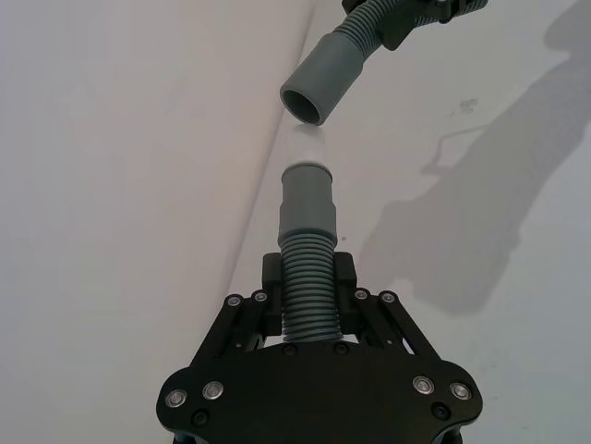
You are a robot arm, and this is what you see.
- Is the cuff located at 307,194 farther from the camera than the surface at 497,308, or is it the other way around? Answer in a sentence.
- Between the surface at 497,308 and the cuff located at 307,194, the one that lies farther from the camera is the surface at 497,308.
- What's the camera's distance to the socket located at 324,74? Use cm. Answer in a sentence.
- The camera sees the socket located at 324,74 at a depth of 16.3 cm.
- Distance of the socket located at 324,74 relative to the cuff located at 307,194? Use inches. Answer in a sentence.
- distance from the cuff located at 307,194 to the socket located at 324,74 is roughly 2.2 in
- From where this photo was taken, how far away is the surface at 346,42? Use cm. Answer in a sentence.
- From where the picture was taken, the surface at 346,42 is about 16.8 cm away.
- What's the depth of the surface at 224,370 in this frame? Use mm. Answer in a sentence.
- The surface at 224,370 has a depth from the camera of 95 mm.
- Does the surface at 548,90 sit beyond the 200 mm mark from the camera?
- Yes
